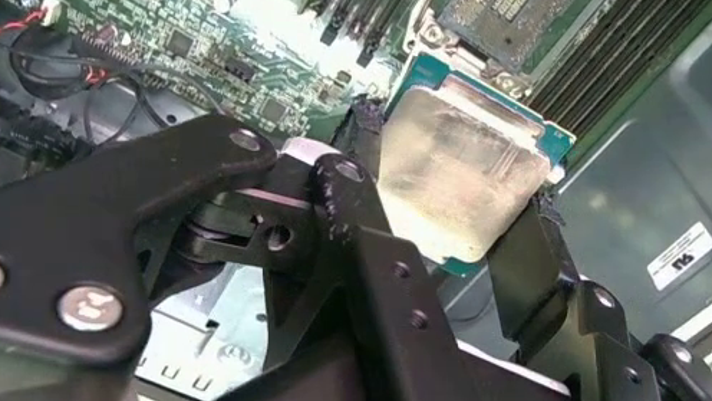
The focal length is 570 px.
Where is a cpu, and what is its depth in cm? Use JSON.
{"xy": [462, 174], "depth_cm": 14.2}
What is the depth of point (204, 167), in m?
0.091
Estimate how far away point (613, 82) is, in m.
0.303
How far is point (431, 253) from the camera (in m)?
0.156
